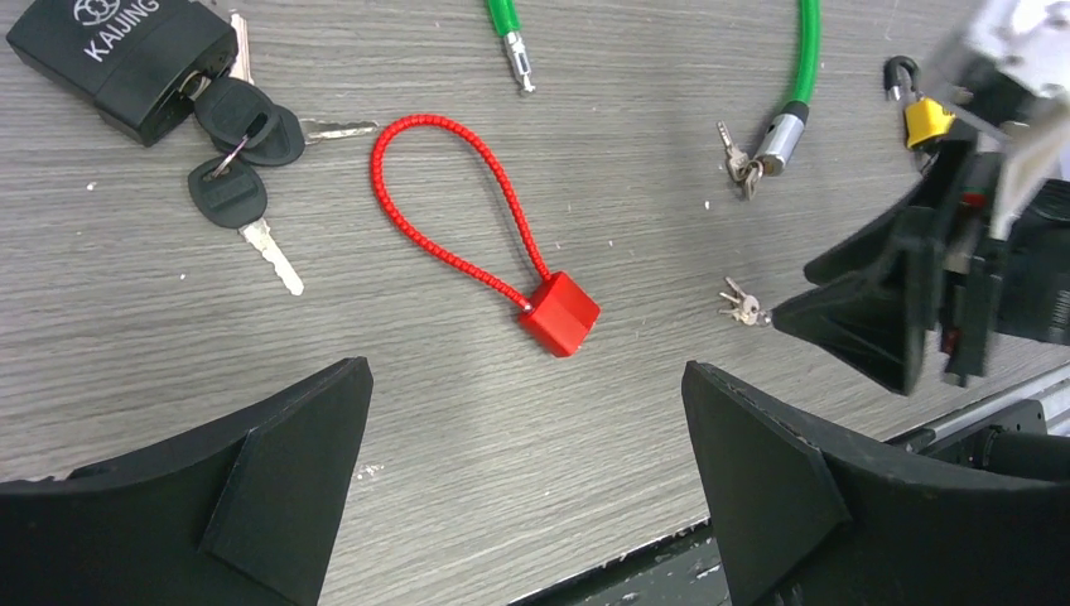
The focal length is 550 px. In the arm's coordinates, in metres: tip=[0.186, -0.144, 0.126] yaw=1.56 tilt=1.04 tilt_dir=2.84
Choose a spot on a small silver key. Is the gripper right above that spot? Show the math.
Small silver key: pixel (254, 232)
Spot straight below the gripper: (414, 367)
Error right in the picture: about -0.070 m
Error up in the picture: about 0.057 m
Picture right, in the arm's axes = (cos(yaw), sin(yaw)) = (cos(1.56), sin(1.56)) = (0.011, 1.000)
Picture up, in the arm's axes = (-sin(yaw), cos(yaw)) = (-1.000, 0.011)
Move = error right * picture right + error up * picture up = -0.070 * (0.011, 1.000) + 0.057 * (-1.000, 0.011) = (-0.058, -0.069) m
Target = tip + move = (0.186, -0.144) + (-0.058, -0.069) = (0.128, -0.213) m
Length of the move = sqrt((-0.058)^2 + (-0.069)^2) = 0.090 m
Lined up (within 0.02 m)? 0.090 >= 0.02, so no
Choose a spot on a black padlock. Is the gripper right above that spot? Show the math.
Black padlock: pixel (128, 51)
Spot straight below the gripper: (414, 367)
Error right in the picture: about -0.112 m
Error up in the picture: about 0.113 m
Picture right, in the arm's axes = (cos(yaw), sin(yaw)) = (cos(1.56), sin(1.56)) = (0.011, 1.000)
Picture up, in the arm's axes = (-sin(yaw), cos(yaw)) = (-1.000, 0.011)
Move = error right * picture right + error up * picture up = -0.112 * (0.011, 1.000) + 0.113 * (-1.000, 0.011) = (-0.114, -0.111) m
Target = tip + move = (0.186, -0.144) + (-0.114, -0.111) = (0.072, -0.255) m
Length of the move = sqrt((-0.114)^2 + (-0.111)^2) = 0.159 m
Lined up (within 0.02 m)? 0.159 >= 0.02, so no
